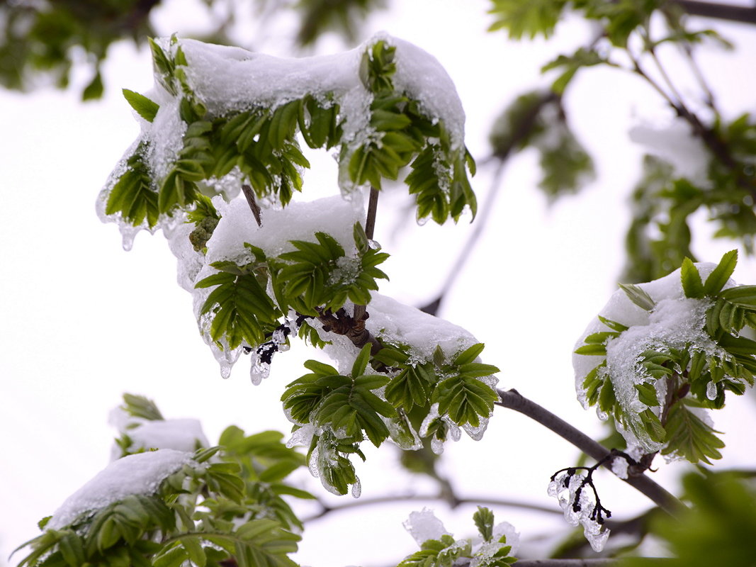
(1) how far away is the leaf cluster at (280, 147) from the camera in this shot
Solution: 42.8 cm
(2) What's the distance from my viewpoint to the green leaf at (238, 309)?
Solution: 46.3 cm
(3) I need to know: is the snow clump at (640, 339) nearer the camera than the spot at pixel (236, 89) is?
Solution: no
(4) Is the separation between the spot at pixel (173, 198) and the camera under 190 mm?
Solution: no
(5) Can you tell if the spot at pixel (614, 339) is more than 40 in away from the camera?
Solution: no
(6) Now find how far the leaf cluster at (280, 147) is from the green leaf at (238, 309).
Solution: 8.7 cm
